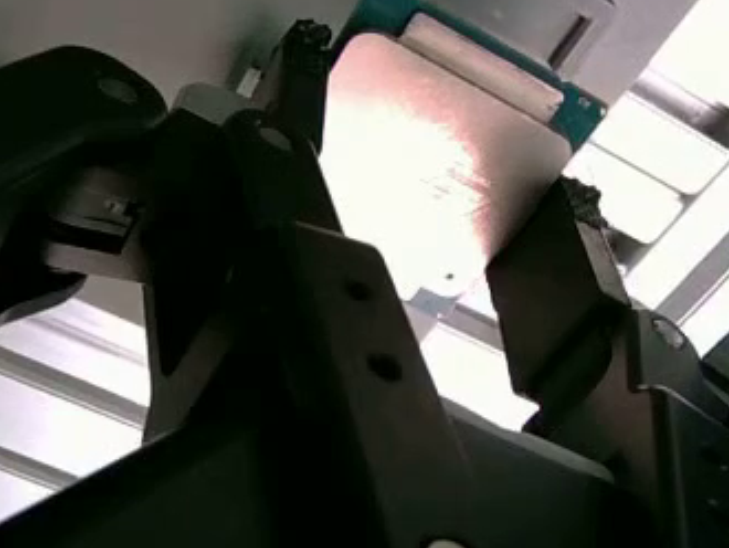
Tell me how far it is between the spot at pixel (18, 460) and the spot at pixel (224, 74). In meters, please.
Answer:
0.156 meters
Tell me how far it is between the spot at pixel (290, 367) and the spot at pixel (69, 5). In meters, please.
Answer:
0.134 meters
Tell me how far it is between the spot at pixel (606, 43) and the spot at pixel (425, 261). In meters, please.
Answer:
0.067 meters
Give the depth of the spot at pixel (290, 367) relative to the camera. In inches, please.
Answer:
3.1 inches
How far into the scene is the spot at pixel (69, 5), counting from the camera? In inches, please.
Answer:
7.2 inches
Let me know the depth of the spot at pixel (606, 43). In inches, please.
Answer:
7.2 inches
